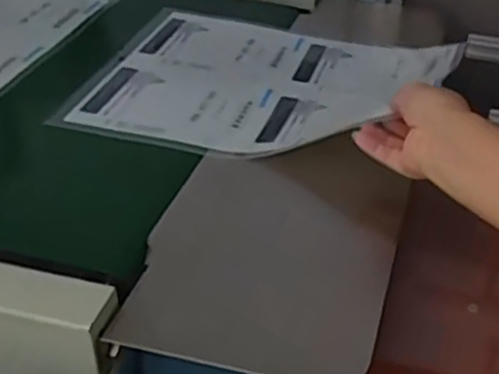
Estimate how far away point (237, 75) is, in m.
0.768
